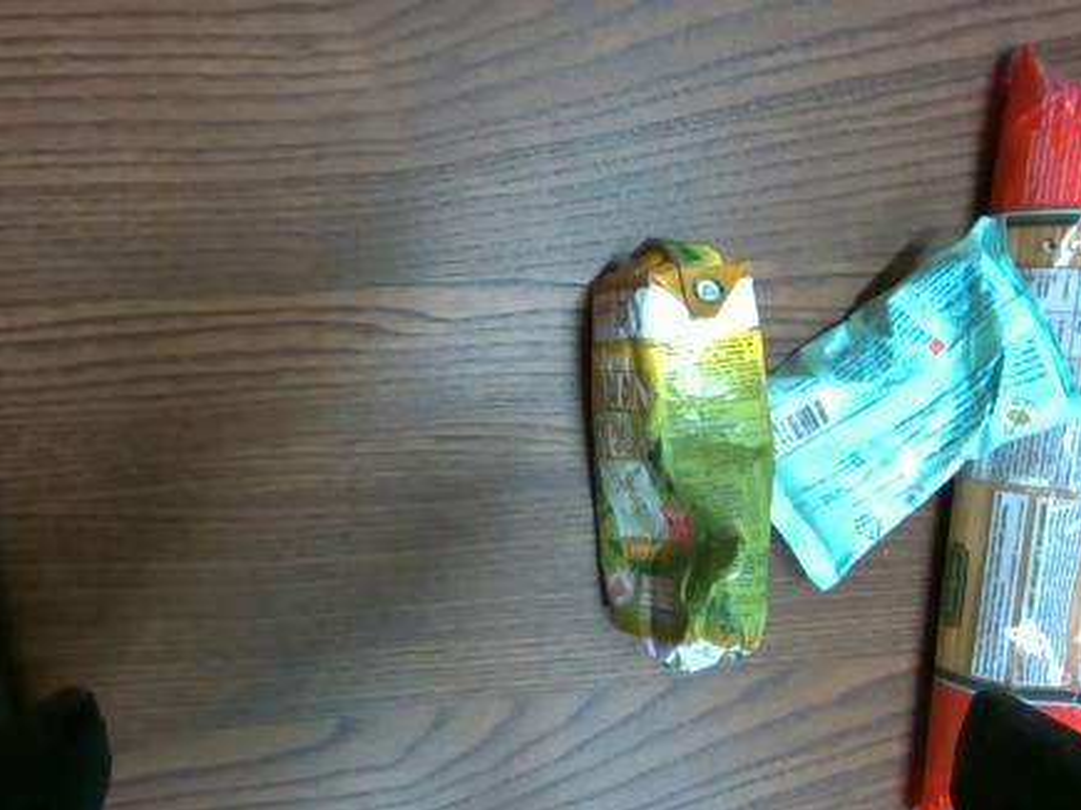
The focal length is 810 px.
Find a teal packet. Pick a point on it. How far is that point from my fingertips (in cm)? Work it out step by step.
Where the fingertips would meet: at (510, 735), depth ~ 9.5 cm
Teal packet: at (930, 381), depth ~ 29.6 cm
Ahead = object depth - fingertip depth = 29.6 - 9.5 = 20.1 cm
Right of the fingertips ~ 15.3 cm
Down from the fingertips ~ -5.9 cm
Distance = sqrt(ahead**2 + right**2 + down**2) = sqrt(20.1**2 + 15.3**2 + (-5.9)**2) = 25.9 cm
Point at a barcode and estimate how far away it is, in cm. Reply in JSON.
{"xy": [803, 421], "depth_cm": 29.4}
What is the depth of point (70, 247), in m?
0.28
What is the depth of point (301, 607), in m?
0.30
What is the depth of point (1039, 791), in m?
0.07
